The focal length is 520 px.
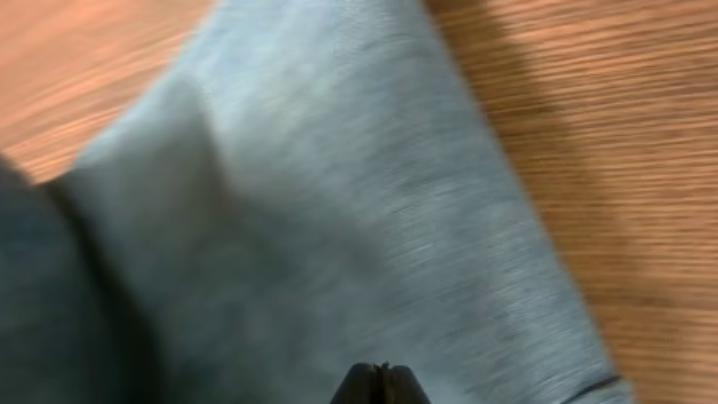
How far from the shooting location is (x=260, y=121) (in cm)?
21.7

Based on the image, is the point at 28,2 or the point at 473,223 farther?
the point at 28,2

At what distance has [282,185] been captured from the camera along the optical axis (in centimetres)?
21.1

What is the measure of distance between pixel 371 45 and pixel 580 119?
76 mm

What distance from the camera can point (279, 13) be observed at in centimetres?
20.7

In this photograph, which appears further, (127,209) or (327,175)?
(127,209)

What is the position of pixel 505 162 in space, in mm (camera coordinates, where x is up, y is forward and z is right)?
(13, 170, 49)

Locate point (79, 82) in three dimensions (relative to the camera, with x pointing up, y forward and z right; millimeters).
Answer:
(70, 307, -163)

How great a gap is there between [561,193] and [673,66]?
0.048m

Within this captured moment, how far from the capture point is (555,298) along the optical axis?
162mm

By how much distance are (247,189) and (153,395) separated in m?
0.120

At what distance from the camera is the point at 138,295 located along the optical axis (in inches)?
10.28

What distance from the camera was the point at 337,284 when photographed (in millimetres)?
203

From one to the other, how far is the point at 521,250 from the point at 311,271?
85mm

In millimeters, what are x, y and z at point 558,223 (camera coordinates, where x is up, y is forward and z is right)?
(-7, 166, 65)

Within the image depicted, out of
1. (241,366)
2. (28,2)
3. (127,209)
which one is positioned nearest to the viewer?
(241,366)

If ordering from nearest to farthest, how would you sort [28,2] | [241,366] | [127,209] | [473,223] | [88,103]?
1. [473,223]
2. [241,366]
3. [127,209]
4. [88,103]
5. [28,2]

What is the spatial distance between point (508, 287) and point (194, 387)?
0.534 feet

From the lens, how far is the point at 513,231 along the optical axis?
0.168 meters

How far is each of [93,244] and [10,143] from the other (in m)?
0.143

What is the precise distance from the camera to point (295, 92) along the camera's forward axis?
8.08 inches

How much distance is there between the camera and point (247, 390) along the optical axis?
0.775 feet

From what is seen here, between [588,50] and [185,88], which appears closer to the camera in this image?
[588,50]
